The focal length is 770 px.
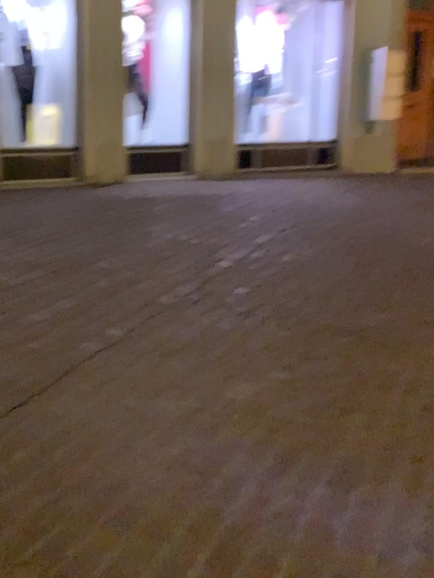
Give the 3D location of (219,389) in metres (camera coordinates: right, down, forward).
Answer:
(0.01, 0.43, 3.30)

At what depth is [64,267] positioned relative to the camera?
4.56 metres

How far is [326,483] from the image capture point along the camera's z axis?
273cm

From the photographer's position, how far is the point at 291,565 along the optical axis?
2262 millimetres

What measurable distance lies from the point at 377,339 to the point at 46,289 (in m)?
1.80

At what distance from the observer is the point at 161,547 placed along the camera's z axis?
7.39 feet

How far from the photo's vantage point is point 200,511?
2460 millimetres

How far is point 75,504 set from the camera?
7.87ft

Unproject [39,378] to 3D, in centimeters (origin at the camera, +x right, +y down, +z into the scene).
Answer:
(-73, 37, 316)

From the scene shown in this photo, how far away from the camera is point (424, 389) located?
356 cm

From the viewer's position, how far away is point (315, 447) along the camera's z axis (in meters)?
2.96

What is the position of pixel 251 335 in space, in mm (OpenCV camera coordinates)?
(175, 239, 3960)

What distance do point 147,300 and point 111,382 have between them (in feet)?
3.52

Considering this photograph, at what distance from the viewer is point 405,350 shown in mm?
4024
